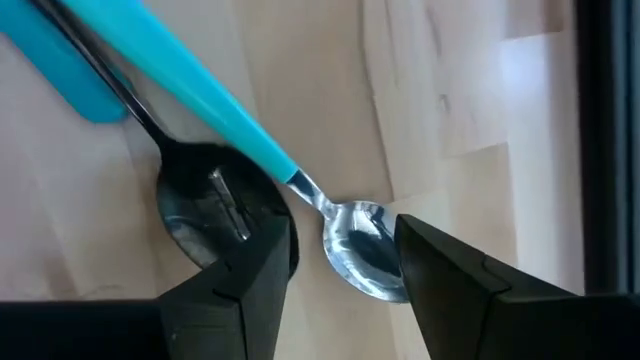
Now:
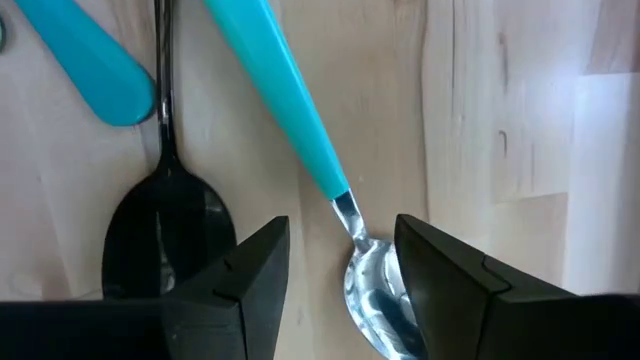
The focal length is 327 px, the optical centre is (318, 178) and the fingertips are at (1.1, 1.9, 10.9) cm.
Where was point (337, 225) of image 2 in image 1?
[302, 202]
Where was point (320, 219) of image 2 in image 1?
[289, 199]
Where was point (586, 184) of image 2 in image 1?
[522, 134]
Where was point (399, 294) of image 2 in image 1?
[373, 237]
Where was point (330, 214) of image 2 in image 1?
[293, 194]
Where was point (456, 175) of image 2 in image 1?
[408, 138]
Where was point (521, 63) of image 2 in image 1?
[450, 33]
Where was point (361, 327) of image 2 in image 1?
[347, 277]
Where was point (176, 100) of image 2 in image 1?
[143, 96]
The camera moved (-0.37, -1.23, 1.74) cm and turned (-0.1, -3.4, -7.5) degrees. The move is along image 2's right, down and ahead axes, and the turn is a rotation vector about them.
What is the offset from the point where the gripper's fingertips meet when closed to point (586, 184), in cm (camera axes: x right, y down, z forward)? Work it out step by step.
In image 1: (522, 134)
Lens distortion: small
Corrected for the turn = (522, 134) rotated by (0.1, 3.4, 7.5) degrees = (554, 161)
Parallax in x = 554 - 586 = -32 px
Pixels from centre = 554 - 318 = 236 px
Depth = (focal length * move right - pixels from centre * move ahead) / parallax = (327 * (-0.37) - 236 * 1.74) / (-32) = (-120.99 - 410.64) / (-32) = -531.63 / (-32) = 16.6 cm
Right of the camera ≈ 13.8 cm
Down from the camera ≈ 0.3 cm
From the fingertips = (right, down, depth) - fingertips = (13.8, 0.3, 16.6) - (1.1, 1.9, 10.9) = (12.7, -1.6, 5.7) cm
Between the fingers? no
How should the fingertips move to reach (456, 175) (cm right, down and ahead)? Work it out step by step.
In image 1: (408, 138)
Lens distortion: small
Corrected for the turn = (408, 138) rotated by (0.1, 3.4, 7.5) degrees = (434, 150)
Parallax in y = 150 - 175 = -25 px
Pixels from centre = 150 - 178 = -28 px
Depth = (focal length * move down - pixels from centre * move ahead) / parallax = (327 * (-1.23) - (-28) * 1.74) / (-25) = (-402.21 - (-48.72)) / (-25) = -353.49 / (-25) = 14.1 cm
Right of the camera = (x - centre x) * depth / focal length = (456 - 318) * 14.1 / 327 = 6.0 cm
Down from the camera = (y - centre y) * depth / focal length = (175 - 178) * 14.1 / 327 = -0.1 cm
From the fingertips = (right, down, depth) - fingertips = (6.0, -0.1, 14.1) - (1.1, 1.9, 10.9) = (4.9, -2.0, 3.2) cm
Between the fingers? no
